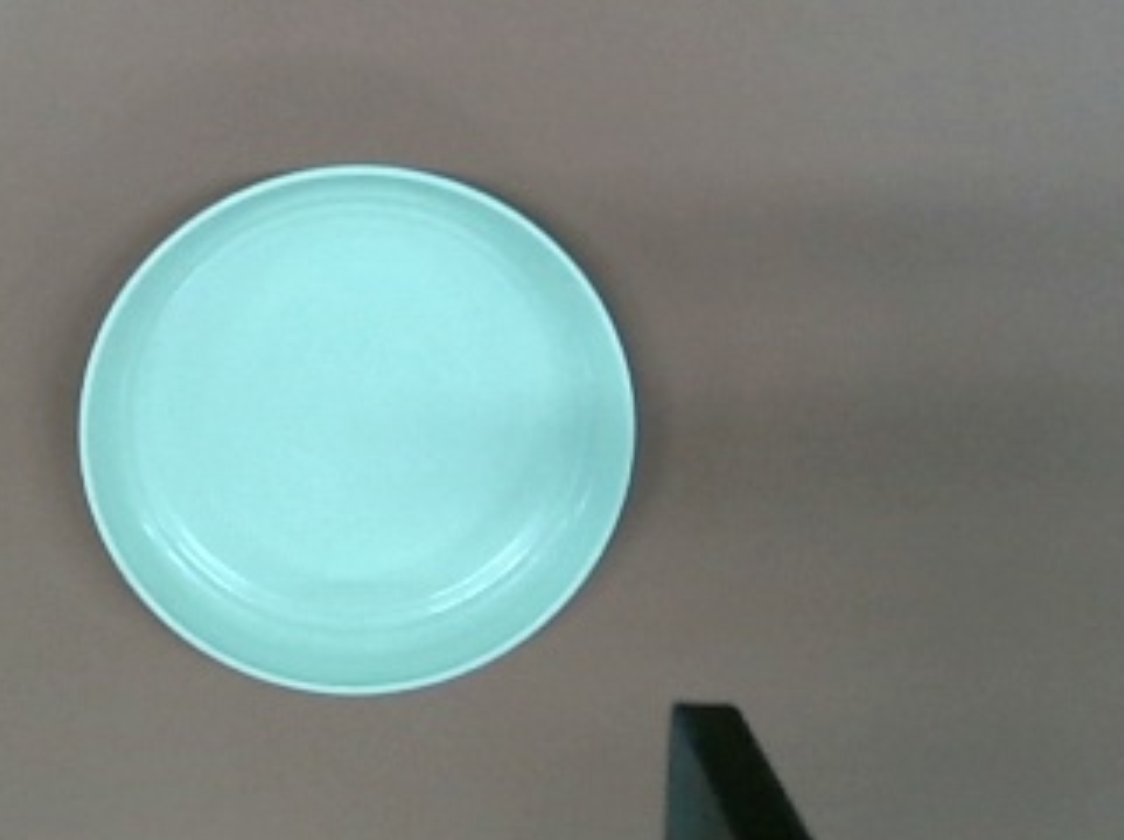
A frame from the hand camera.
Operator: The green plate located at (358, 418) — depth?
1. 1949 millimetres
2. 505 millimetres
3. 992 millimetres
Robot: 2
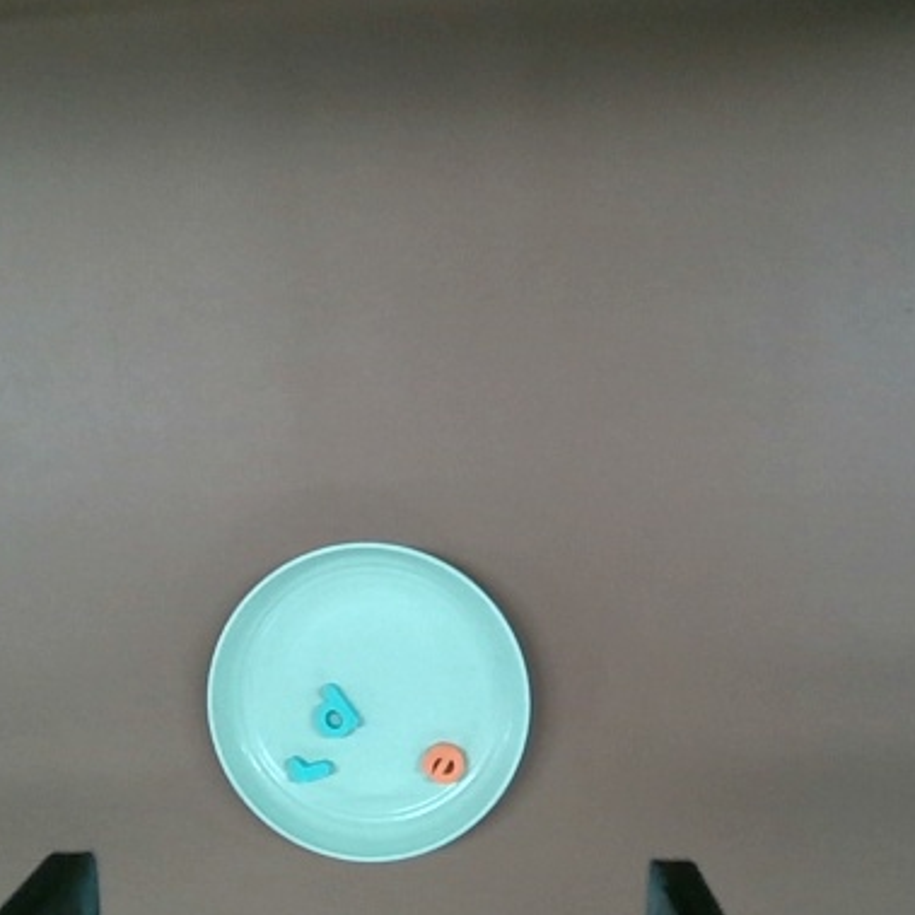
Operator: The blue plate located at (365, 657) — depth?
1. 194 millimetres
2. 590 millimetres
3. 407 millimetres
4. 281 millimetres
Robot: 2
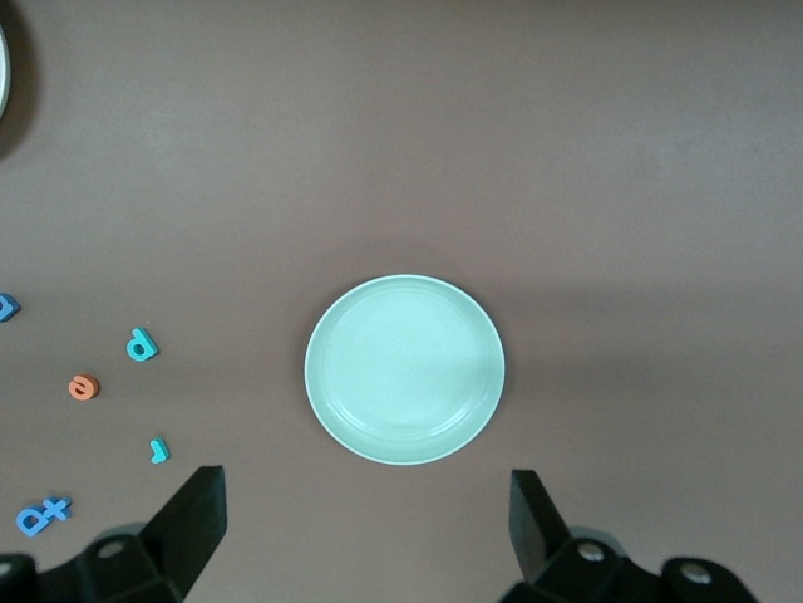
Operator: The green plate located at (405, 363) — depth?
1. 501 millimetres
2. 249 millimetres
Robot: 1
